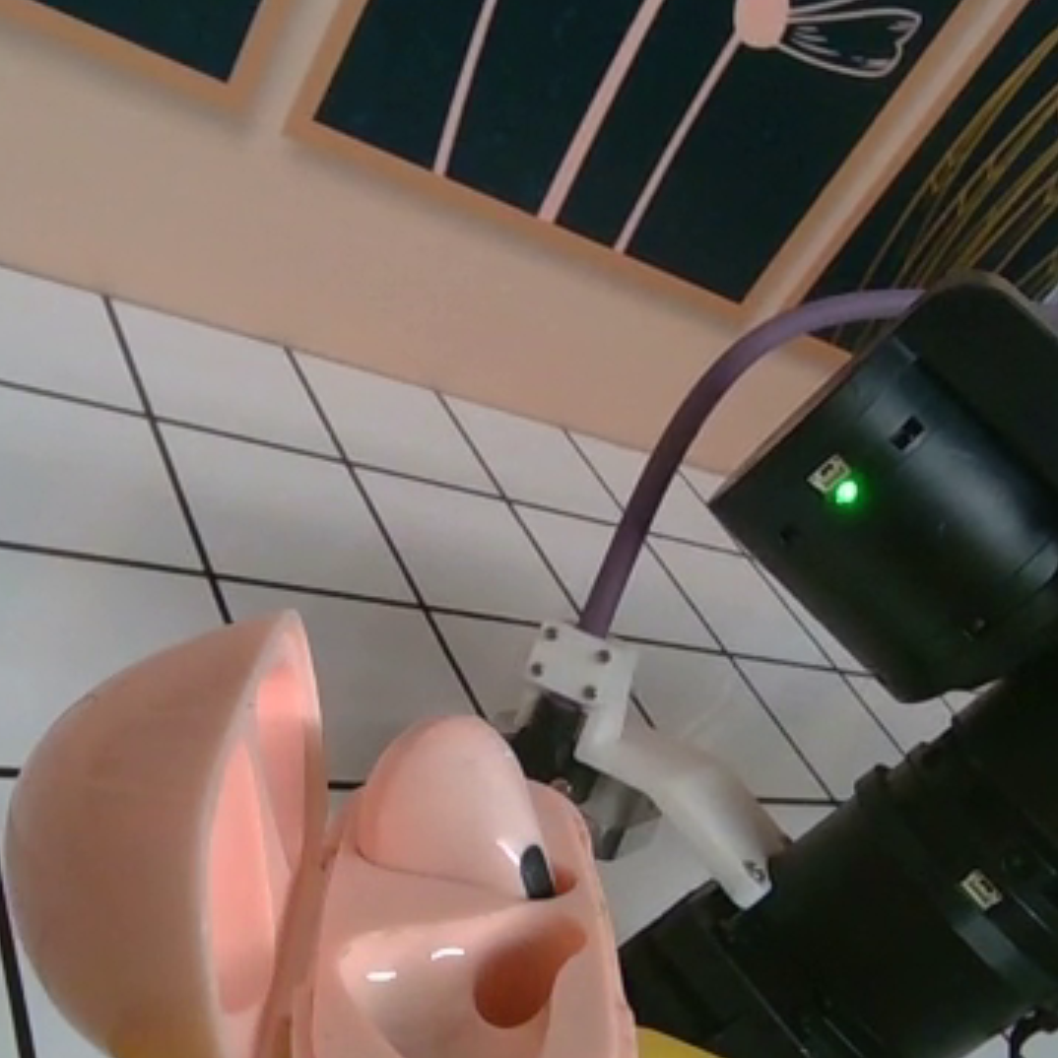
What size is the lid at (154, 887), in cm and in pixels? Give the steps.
Actual size: about 2.9 cm
Edges: (118, 1057), (208, 635)
Apparent size = sqrt((208 - 118)^2 + (1057 - 635)^2) = 431 px
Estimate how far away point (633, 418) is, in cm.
75.1
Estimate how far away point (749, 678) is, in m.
0.606
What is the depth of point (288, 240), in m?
0.570
